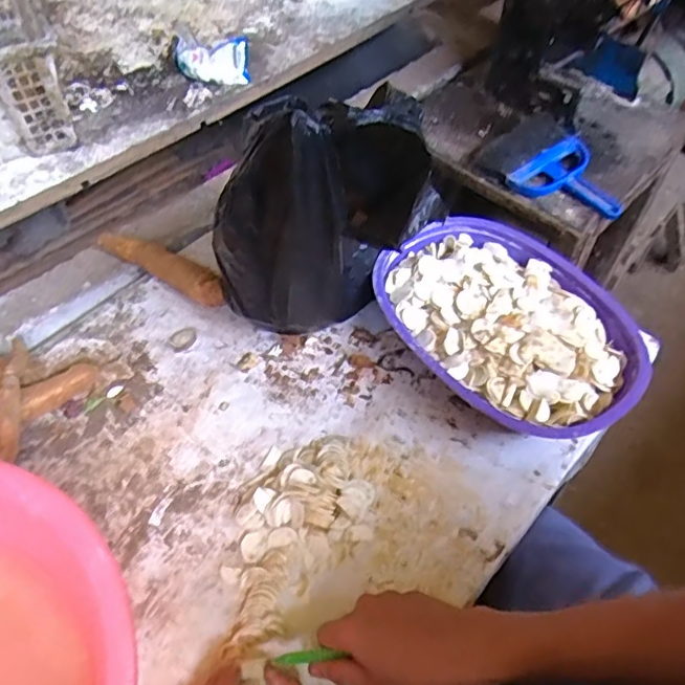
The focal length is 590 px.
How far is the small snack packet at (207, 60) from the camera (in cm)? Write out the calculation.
Opposite edges: (174, 61), (248, 59)
Real size ≈ 12.2 cm
Apparent size = √((248 − 174)² + (61 − 59)²) = 74 px
Distance = focal length × real size ÷ apparent size = 590 × 12.2 ÷ 74 = 97.3 cm
